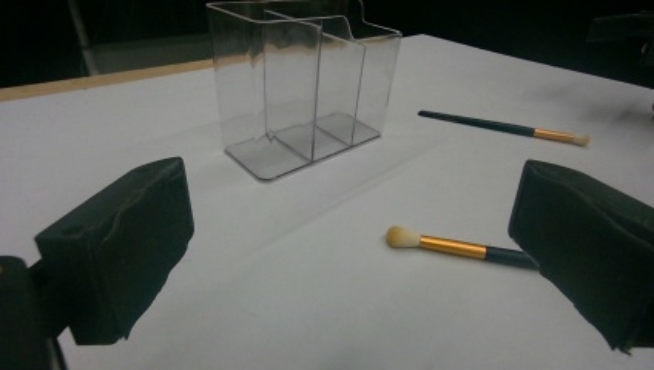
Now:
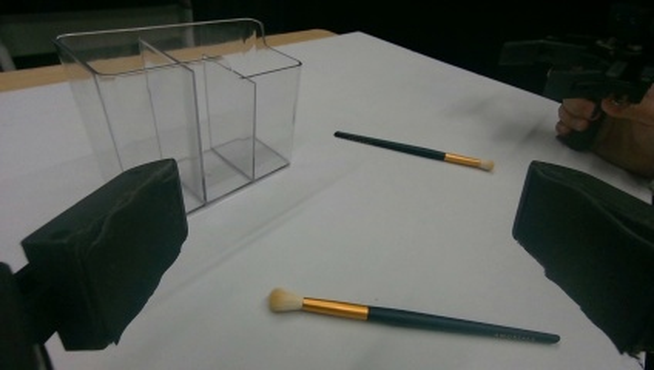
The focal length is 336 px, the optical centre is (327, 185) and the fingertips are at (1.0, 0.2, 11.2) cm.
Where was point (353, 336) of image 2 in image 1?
[471, 273]
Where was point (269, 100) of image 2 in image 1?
[372, 67]
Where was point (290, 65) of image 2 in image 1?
[391, 35]
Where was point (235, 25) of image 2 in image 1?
[342, 3]
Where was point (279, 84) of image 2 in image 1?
[383, 51]
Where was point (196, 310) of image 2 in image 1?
[320, 242]
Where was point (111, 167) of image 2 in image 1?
[235, 131]
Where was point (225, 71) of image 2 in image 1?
[339, 41]
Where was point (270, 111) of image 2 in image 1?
[372, 78]
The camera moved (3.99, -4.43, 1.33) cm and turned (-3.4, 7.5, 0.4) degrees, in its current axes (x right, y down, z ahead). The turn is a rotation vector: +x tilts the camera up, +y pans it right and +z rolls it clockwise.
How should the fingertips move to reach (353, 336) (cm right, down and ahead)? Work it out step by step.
Same point in image 1: (471, 273)
Lens distortion: small
Corrected for the turn = (471, 273) rotated by (3.4, -7.5, -0.4) degrees = (420, 248)
Parallax in y = 248 - 336 = -88 px
Pixels from centre = 248 - 185 = 63 px
Depth = (focal length * move down - pixels from centre * move ahead) / parallax = (336 * (-4.43) - 63 * 1.33) / (-88) = (-1488.48 - 83.79) / (-88) = -1572.27 / (-88) = 17.9 cm
Right of the camera = (x - centre x) * depth / focal length = (353 - 327) * 17.9 / 336 = 1.4 cm
Down from the camera = (y - centre y) * depth / focal length = (336 - 185) * 17.9 / 336 = 8.0 cm
From the fingertips = (right, down, depth) - fingertips = (1.4, 8.0, 17.9) - (1.0, 0.2, 11.2) = (0.4, 7.8, 6.7) cm
Is that point where the fingertips would close? no
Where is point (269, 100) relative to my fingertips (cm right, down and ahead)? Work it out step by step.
Same point in image 1: (372, 67)
Lens distortion: small
Corrected for the turn = (372, 67) rotated by (3.4, -7.5, -0.4) degrees = (327, 45)
Parallax in x = 327 - 269 = 58 px
Pixels from centre = 327 - 327 = 0 px
Depth = (focal length * move right - pixels from centre * move ahead) / parallax = (336 * 3.99 - 0 * 1.33) / 58 = (1340.64 - 0) / 58 = 1340.64 / 58 = 23.1 cm
Right of the camera = (x - centre x) * depth / focal length = (269 - 327) * 23.1 / 336 = -4.0 cm
Down from the camera = (y - centre y) * depth / focal length = (100 - 185) * 23.1 / 336 = -5.8 cm
From the fingertips = (right, down, depth) - fingertips = (-4.0, -5.8, 23.1) - (1.0, 0.2, 11.2) = (-5.0, -6.0, 11.9) cm
Is that point where the fingertips would close? no
